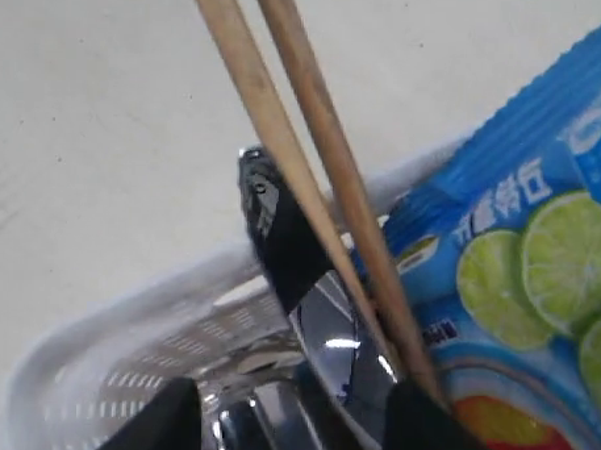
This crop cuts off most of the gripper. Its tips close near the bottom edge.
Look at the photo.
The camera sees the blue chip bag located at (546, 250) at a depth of 10.4 cm.
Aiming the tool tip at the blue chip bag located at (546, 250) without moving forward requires 4.2 cm to the right and 3.9 cm up.
